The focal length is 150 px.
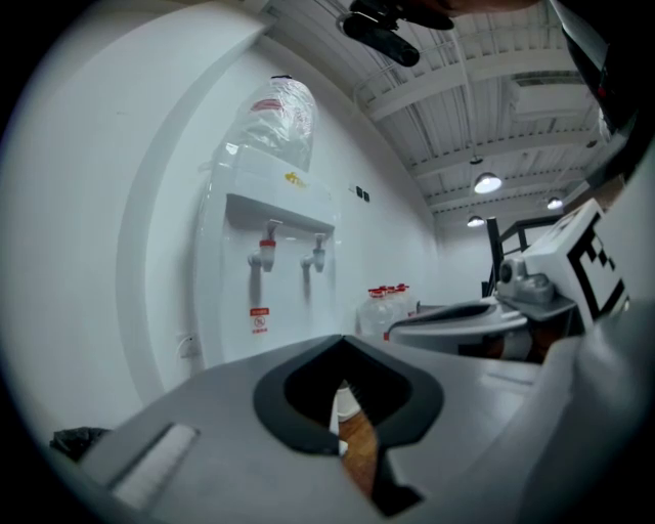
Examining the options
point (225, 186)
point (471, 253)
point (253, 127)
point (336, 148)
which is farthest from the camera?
point (471, 253)

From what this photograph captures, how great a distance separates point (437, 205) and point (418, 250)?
2.687 m

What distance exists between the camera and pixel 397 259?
178.3 centimetres

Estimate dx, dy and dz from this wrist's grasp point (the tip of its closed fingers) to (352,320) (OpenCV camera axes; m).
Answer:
(0.139, 0.378, 0.930)

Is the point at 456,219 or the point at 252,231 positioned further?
the point at 456,219

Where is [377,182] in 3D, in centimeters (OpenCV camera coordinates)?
(53.2, -91.1, 165.7)

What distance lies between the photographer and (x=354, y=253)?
3.803 feet

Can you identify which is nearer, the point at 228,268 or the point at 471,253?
the point at 228,268

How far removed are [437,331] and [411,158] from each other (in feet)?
12.096

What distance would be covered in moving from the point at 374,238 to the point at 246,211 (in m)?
1.309

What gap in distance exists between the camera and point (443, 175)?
9.862ft

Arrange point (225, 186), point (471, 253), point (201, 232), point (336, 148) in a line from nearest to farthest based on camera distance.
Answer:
point (201, 232) → point (225, 186) → point (336, 148) → point (471, 253)

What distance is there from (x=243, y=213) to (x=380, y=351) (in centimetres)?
25.9

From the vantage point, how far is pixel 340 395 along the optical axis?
1.489 feet

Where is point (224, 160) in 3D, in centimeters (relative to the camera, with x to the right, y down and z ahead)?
(-16.3, -15.2, 18.1)

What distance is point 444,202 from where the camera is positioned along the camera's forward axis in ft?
12.415

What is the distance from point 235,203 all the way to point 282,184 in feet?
0.306

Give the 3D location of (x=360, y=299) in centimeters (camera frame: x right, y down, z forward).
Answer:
(22.2, 30.2, 114.5)

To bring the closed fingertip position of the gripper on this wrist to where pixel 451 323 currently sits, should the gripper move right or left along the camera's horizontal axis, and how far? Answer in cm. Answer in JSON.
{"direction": "right", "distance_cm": 7.8}

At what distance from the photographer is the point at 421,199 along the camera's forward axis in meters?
3.499

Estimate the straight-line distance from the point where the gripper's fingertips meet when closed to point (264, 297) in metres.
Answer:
0.187

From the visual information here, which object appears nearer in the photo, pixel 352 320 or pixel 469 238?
pixel 352 320

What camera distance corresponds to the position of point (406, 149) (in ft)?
7.913

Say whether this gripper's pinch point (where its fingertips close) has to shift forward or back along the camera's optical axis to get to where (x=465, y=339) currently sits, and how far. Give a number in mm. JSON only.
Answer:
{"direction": "back", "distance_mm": 41}

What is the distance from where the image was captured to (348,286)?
3.464ft

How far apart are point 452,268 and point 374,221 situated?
3834 millimetres

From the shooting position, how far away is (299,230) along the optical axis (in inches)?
12.71
